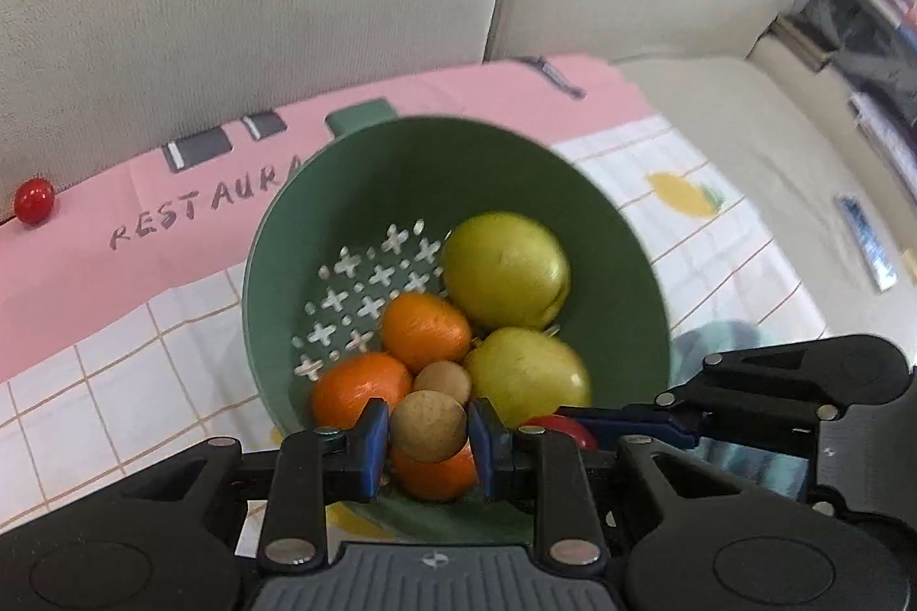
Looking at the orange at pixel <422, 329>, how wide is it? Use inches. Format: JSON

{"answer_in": 1.6}

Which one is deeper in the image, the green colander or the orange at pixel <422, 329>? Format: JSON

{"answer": "green colander"}

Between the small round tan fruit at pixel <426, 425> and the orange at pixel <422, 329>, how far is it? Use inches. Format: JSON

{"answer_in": 3.4}

